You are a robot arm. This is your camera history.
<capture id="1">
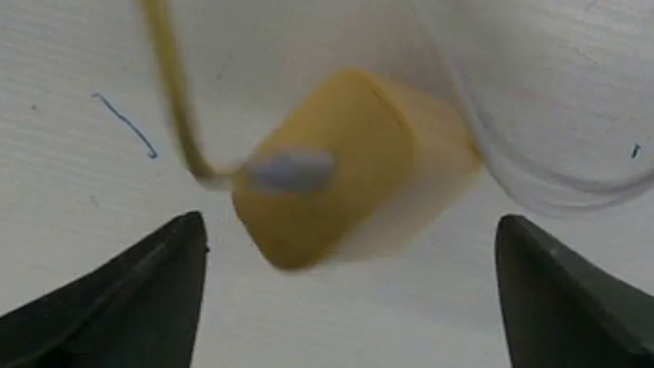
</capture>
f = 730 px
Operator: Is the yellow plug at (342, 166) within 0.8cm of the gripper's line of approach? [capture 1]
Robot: no
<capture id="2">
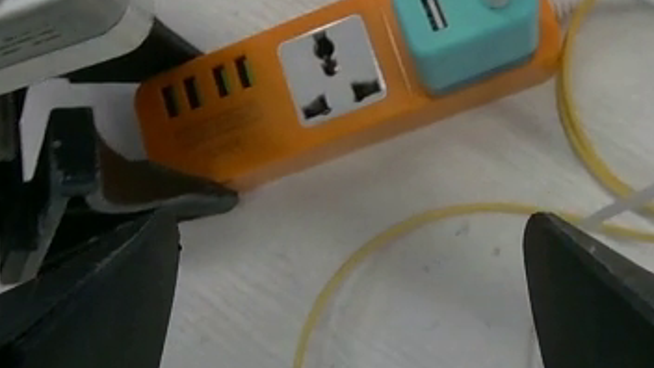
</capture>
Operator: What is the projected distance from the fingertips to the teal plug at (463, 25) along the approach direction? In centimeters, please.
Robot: about 8.1cm
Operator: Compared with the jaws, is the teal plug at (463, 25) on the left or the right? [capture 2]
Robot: right
